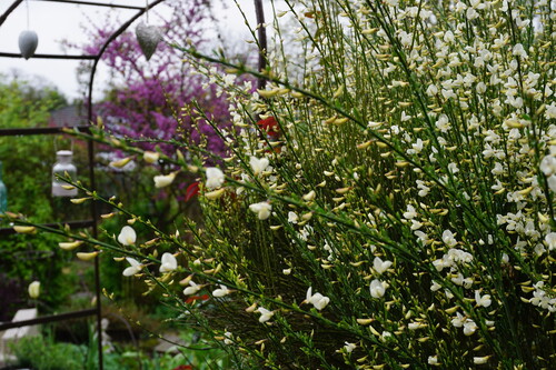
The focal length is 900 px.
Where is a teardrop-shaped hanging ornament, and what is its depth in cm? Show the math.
Position in the image: (148, 38)
Endpoints: (146, 25), (149, 58)
Size in the image = √((149 - 146)² + (58 - 25)²) = 33 px
Actual size ≈ 9.5 cm
Distance from the camera = focal length · actual size / size in the image = 900 · 9.5 / 33 = 259.1 cm
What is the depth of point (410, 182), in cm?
187.0
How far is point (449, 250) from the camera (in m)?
1.653
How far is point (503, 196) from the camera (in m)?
1.788
